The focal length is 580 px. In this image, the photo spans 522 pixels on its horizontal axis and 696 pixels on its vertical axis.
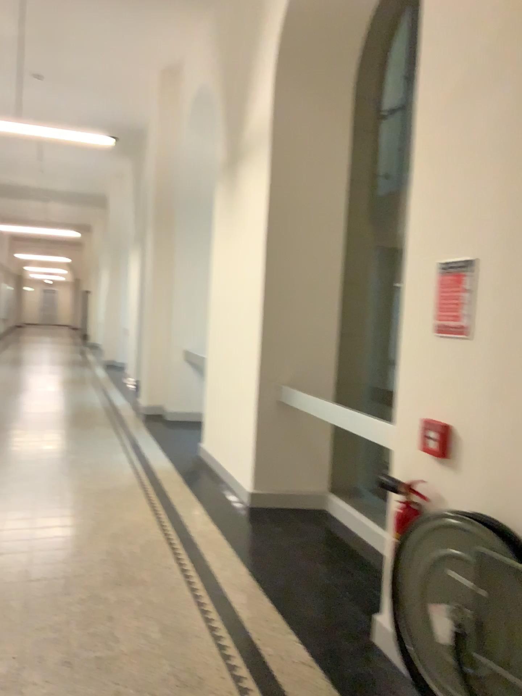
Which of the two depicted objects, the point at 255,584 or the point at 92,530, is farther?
the point at 92,530

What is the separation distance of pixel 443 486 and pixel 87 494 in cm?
312

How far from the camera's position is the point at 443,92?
239 centimetres

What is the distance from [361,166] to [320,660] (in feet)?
11.1

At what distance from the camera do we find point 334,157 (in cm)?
439

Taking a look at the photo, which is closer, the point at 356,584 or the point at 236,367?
the point at 356,584

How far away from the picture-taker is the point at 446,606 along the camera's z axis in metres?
2.01

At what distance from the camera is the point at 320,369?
14.7ft

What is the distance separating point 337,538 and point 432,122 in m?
2.69

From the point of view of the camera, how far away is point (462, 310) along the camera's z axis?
2.25 meters

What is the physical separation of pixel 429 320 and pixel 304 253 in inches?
83.3

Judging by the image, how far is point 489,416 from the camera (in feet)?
6.85

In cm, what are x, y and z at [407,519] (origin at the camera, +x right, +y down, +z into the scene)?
(59, 70, 237)

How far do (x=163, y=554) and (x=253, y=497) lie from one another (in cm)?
117

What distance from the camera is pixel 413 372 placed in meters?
2.52

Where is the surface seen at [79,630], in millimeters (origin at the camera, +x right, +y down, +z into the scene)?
(-844, 1311, 2682)

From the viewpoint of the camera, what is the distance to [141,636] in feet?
8.71

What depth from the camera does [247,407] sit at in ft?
15.2

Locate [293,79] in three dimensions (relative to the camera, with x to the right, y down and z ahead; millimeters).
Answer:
(235, -1991, 4344)

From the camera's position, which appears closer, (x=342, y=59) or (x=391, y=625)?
(x=391, y=625)

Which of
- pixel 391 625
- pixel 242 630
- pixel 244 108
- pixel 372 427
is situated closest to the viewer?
pixel 391 625

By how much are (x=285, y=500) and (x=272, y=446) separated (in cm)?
45

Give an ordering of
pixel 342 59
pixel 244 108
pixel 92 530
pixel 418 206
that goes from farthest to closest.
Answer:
1. pixel 244 108
2. pixel 342 59
3. pixel 92 530
4. pixel 418 206
